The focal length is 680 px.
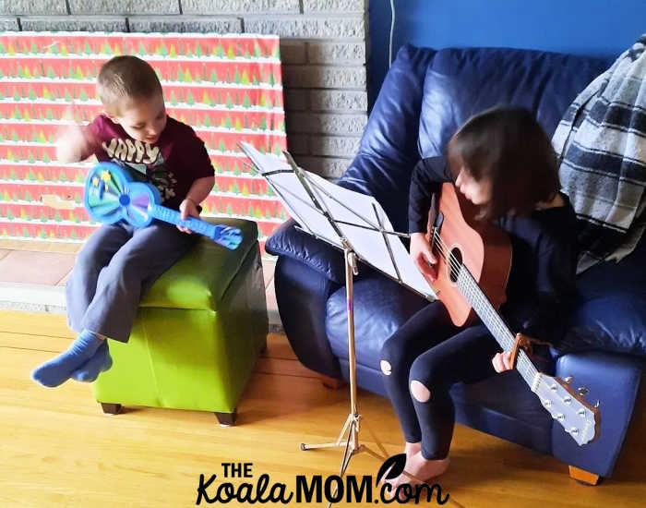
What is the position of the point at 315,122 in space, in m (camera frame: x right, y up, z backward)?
(-0.03, 0.43, -2.22)

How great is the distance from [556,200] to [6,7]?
1893 millimetres

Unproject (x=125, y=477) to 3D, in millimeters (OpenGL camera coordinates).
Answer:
(-496, -561, -1717)

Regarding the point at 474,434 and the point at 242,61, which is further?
the point at 242,61

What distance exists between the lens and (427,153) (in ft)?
6.38

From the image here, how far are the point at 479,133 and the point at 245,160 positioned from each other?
3.71ft

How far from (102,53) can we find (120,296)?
3.24 ft

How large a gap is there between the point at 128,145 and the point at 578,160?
3.76 feet

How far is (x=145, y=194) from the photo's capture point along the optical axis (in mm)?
1728

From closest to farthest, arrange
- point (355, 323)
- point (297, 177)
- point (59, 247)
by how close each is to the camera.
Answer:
point (297, 177) → point (355, 323) → point (59, 247)

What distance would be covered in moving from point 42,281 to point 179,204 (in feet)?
3.00

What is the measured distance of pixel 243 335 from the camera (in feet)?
6.17

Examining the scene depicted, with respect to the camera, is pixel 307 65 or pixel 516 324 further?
pixel 307 65

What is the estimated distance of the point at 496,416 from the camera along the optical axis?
1.61m

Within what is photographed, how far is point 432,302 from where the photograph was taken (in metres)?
1.67

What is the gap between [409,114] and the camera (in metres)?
1.96

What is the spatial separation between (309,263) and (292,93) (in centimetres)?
70

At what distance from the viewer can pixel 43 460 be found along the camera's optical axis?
1778mm

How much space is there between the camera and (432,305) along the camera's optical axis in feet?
5.39

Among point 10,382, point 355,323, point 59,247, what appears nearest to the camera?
point 355,323

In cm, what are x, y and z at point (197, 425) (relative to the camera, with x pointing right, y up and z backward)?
(-35, -47, -187)

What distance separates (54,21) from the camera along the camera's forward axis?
226cm

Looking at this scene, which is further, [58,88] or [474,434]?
[58,88]
